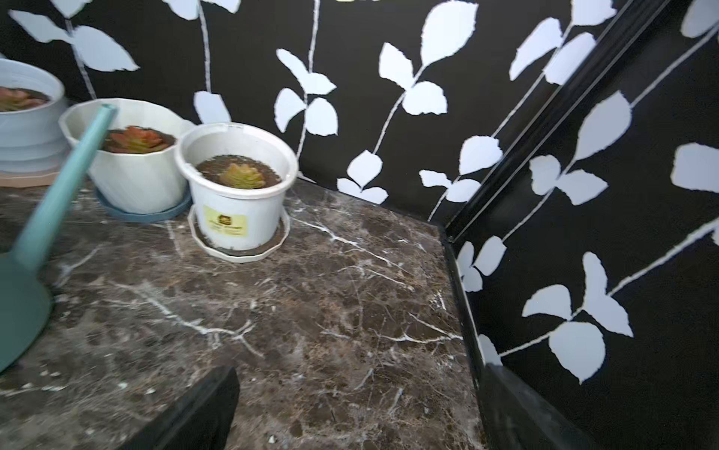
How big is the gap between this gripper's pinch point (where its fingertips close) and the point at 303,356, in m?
0.31

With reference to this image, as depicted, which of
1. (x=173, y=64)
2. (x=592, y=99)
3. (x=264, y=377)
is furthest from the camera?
(x=173, y=64)

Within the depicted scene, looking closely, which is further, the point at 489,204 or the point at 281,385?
the point at 489,204

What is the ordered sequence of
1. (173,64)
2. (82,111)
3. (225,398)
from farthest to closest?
1. (173,64)
2. (82,111)
3. (225,398)

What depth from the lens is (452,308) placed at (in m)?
0.53

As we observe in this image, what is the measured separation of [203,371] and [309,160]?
45.7cm

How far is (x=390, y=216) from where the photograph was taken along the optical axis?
66.4 cm

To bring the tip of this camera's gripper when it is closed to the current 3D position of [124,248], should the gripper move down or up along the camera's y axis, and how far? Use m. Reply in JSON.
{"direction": "up", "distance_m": 0.027}

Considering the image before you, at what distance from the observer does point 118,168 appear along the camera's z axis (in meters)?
0.33

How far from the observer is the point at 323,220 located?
1.856 feet

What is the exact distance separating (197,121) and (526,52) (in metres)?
0.69

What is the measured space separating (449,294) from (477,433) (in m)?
0.23

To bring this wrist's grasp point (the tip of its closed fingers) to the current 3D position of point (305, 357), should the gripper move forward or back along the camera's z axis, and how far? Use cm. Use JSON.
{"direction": "forward", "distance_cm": 27.5}

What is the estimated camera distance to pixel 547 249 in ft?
1.54

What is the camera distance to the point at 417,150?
59.8 cm

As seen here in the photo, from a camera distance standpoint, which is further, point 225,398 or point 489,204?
point 489,204

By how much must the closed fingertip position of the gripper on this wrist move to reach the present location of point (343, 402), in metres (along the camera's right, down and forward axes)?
(-0.019, 0.171, 0.255)

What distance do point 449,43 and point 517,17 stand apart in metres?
0.11

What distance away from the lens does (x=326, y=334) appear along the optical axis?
0.40 m

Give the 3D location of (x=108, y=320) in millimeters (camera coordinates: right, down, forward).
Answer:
(-314, 104, 318)

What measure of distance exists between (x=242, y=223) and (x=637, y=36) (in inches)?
27.24

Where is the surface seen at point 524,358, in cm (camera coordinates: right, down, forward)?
(30.6, 21.5, 45.7)

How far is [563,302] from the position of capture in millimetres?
419

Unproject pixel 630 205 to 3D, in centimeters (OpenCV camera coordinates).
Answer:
(40.0, -3.5, 36.6)

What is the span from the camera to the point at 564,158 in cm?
48.2

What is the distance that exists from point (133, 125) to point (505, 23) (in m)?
0.65

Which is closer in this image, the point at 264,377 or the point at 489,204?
the point at 264,377
